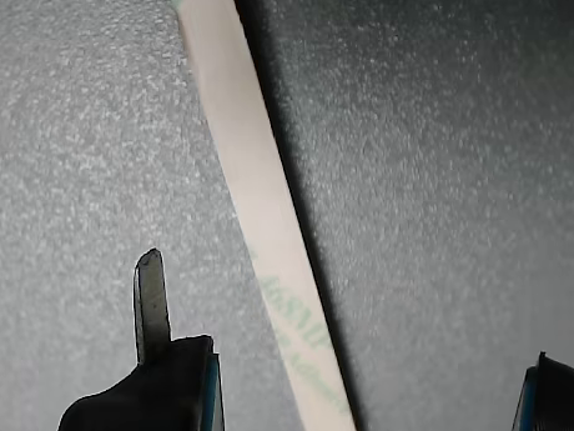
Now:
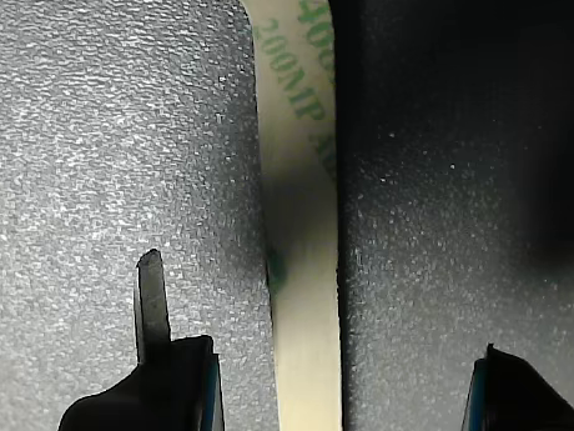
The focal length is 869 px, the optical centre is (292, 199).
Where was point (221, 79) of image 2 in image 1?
out of view
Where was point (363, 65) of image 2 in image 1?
out of view
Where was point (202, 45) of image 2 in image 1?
out of view
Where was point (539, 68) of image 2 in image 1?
out of view
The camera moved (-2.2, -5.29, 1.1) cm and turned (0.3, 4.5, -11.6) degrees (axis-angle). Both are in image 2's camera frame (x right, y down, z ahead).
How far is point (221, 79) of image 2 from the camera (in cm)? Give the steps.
In image 1: out of view, so can't triangulate
Estimated depth ~ 12.5 cm
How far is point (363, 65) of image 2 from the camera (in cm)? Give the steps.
In image 1: out of view, so can't triangulate
Estimated depth ~ 12.3 cm
